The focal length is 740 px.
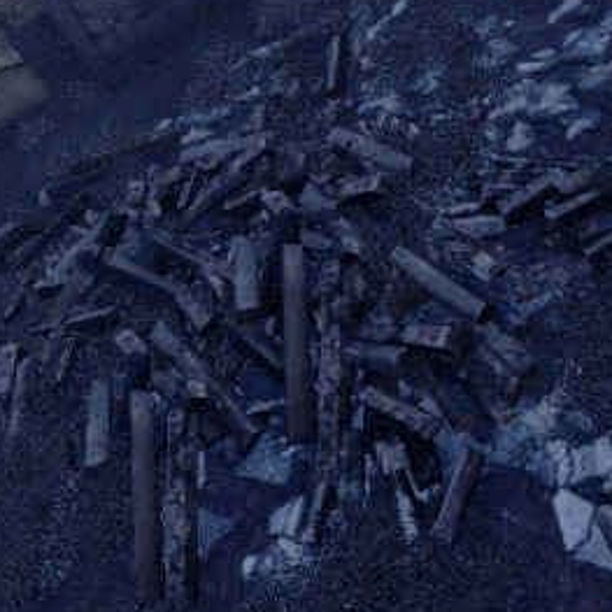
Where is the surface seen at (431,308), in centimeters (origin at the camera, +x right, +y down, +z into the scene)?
(105, -1, 617)

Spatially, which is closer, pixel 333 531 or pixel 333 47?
pixel 333 531

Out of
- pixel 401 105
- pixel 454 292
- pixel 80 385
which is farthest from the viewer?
pixel 401 105

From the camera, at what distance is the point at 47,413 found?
25.3 ft

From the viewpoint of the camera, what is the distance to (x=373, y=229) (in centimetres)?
725

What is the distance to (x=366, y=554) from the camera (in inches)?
206

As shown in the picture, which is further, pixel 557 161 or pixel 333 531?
pixel 557 161

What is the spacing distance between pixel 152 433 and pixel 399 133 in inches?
157

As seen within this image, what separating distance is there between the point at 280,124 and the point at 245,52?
3.87 meters

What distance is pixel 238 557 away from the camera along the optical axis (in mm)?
5984

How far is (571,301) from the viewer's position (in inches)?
211

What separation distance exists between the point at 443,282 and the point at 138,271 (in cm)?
378

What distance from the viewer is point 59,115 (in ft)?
53.0

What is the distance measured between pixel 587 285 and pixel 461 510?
181 cm

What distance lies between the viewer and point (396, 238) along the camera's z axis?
702cm

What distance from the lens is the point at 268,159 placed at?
9.08m

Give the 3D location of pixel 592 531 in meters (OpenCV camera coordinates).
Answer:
(1.73, 1.31, 4.60)

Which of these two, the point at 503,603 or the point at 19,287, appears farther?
the point at 19,287

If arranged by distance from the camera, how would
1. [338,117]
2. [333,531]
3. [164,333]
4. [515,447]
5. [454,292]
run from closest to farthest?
[515,447]
[333,531]
[454,292]
[164,333]
[338,117]

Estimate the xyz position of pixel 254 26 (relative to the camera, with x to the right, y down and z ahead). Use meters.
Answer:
(-0.99, -5.49, 13.98)

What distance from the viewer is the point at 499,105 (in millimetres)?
7952

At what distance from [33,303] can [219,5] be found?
8392mm

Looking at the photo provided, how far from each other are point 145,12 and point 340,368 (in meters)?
11.3
